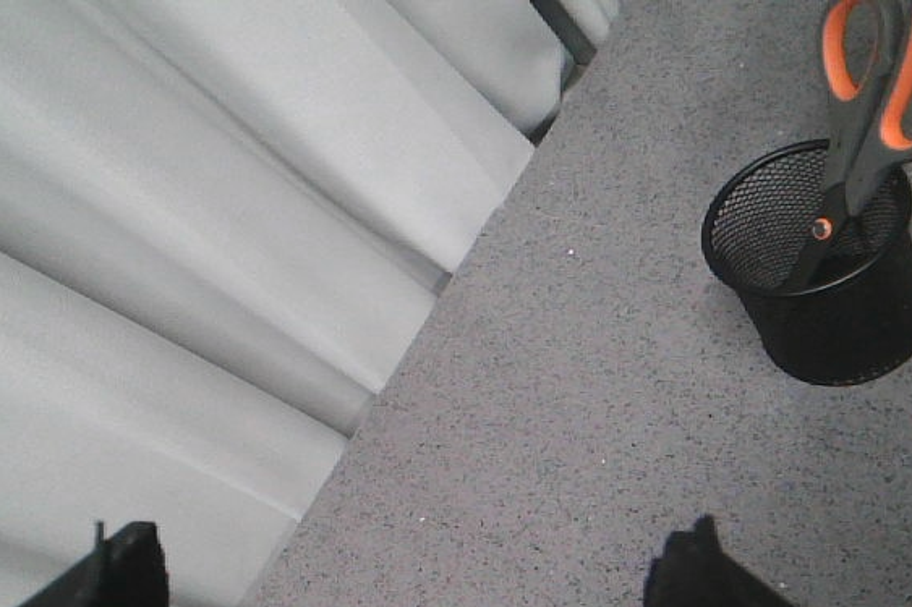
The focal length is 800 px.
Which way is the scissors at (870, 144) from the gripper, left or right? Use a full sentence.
With respect to the fingers, the scissors at (870, 144) is located on the right.

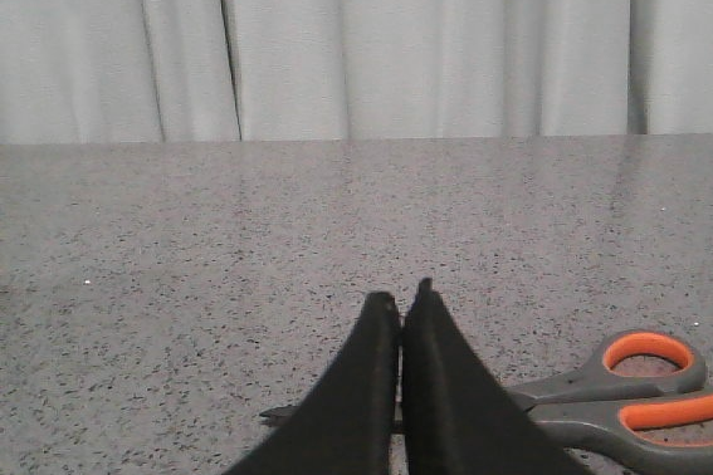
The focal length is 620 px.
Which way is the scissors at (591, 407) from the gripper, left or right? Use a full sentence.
With respect to the fingers, the scissors at (591, 407) is located on the right.

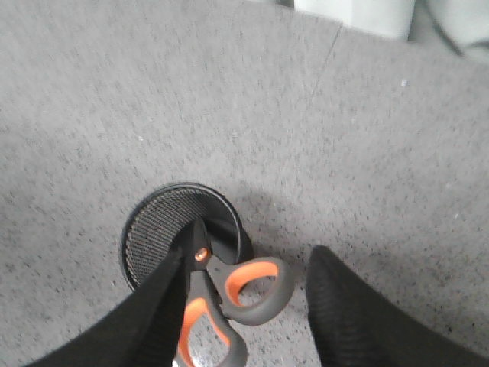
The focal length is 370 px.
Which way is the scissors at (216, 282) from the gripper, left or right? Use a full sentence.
With respect to the fingers, the scissors at (216, 282) is located on the left.

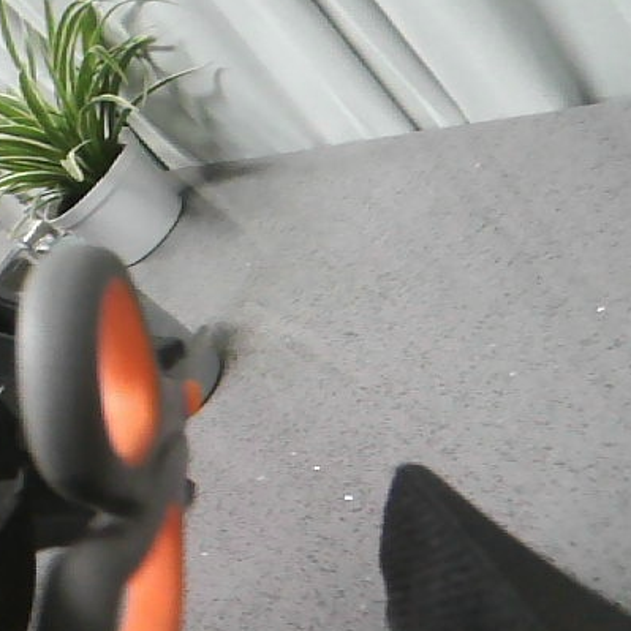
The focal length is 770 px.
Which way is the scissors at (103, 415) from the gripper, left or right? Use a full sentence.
With respect to the fingers, the scissors at (103, 415) is located on the left.

